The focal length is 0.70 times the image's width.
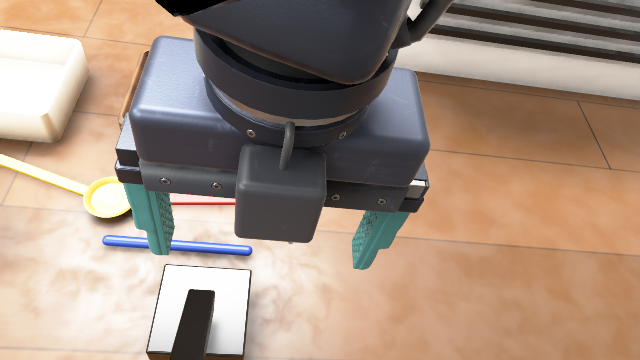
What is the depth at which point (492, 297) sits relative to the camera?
49.8 centimetres

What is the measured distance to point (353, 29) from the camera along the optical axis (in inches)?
4.55

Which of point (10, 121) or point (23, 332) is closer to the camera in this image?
point (23, 332)

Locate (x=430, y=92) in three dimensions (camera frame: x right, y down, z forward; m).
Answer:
(0.167, -0.132, 0.687)

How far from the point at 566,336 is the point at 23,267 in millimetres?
554

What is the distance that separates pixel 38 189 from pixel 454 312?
46.0cm

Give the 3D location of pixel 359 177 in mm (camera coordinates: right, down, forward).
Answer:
(16, -1, 184)

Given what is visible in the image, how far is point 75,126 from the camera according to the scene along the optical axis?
1.772 ft

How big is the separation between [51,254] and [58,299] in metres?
0.049

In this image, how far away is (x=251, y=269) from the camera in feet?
1.543

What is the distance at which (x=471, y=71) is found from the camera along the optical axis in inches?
27.98

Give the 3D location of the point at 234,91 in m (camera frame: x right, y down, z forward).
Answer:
(-0.026, -0.027, 0.139)

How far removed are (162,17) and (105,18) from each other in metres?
0.079

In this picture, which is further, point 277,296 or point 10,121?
point 10,121

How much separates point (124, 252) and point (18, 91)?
0.859 ft

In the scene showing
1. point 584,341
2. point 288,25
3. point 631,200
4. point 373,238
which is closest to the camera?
point 288,25

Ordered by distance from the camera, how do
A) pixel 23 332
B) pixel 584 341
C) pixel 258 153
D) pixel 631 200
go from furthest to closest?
pixel 631 200 > pixel 584 341 > pixel 23 332 > pixel 258 153

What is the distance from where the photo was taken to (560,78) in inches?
28.48

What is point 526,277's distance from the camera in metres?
0.521

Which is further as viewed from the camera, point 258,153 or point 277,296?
point 277,296

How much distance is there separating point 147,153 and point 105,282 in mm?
321

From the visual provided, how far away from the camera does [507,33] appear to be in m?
0.655

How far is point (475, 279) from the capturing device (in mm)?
508
